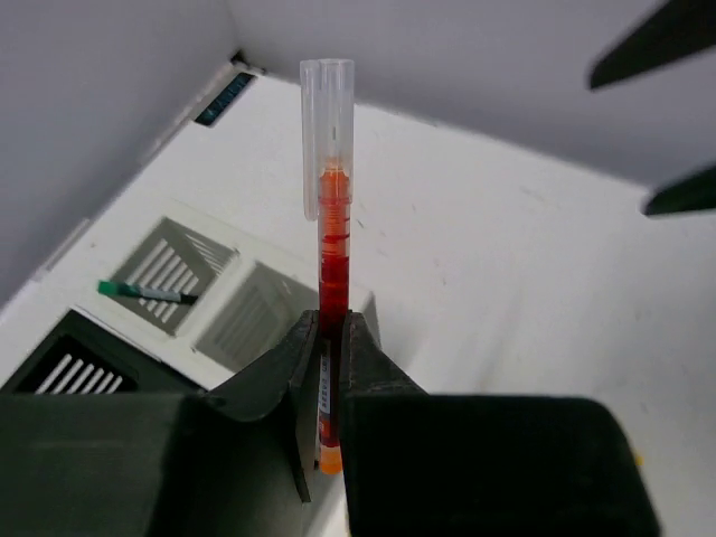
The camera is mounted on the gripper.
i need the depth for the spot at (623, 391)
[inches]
Roughly 14.3 in from the viewpoint.
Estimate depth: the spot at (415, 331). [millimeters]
Depth: 410 mm.
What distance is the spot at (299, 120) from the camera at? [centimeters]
It's 56.3 cm away.
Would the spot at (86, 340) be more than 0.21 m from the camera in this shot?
yes
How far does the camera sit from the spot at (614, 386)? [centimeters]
Roughly 36.7 cm from the viewpoint.
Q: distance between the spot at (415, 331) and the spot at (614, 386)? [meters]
Best guess: 0.173 m.
